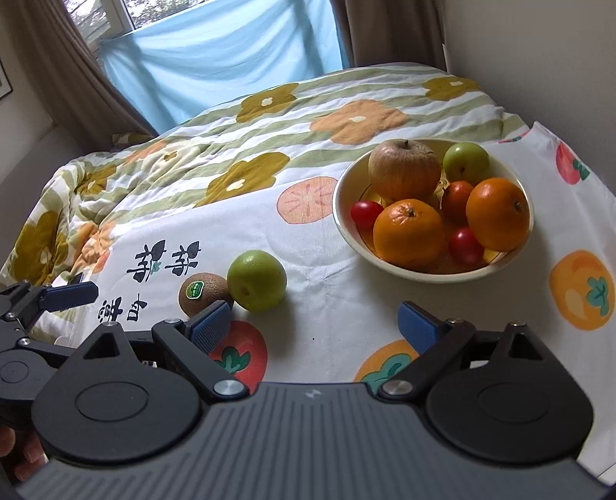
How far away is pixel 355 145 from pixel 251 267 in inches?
23.32

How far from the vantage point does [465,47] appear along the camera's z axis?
931mm

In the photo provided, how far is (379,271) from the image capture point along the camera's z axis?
25.4 cm

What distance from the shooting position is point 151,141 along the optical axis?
46.41 inches

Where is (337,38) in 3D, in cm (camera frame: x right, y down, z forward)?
(13.9, -108.5, 128.8)

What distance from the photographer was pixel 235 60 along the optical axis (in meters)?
1.304

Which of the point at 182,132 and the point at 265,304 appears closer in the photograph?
the point at 265,304

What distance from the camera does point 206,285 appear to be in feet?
0.805

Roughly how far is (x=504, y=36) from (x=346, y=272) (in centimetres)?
108.6

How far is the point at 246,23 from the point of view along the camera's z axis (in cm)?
116.4

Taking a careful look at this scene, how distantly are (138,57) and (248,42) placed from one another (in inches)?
25.41

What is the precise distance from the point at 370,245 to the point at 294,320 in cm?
9.9

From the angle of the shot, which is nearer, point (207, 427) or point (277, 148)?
point (207, 427)

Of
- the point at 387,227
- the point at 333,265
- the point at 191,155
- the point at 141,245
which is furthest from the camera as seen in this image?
the point at 191,155

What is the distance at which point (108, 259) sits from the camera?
38.2cm

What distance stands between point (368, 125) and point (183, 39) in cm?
118.9

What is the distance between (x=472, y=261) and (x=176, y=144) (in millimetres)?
1172

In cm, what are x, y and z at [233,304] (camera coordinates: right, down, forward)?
(-7.3, 6.2, 25.6)

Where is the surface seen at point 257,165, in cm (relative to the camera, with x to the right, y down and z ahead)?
(-15.0, -20.0, 77.1)

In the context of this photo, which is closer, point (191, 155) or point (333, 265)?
point (333, 265)

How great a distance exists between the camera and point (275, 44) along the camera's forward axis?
1.274 metres

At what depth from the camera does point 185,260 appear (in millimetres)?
332

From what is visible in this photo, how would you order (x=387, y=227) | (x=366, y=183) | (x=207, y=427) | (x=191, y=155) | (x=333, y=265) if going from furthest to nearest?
(x=191, y=155) → (x=366, y=183) → (x=333, y=265) → (x=387, y=227) → (x=207, y=427)
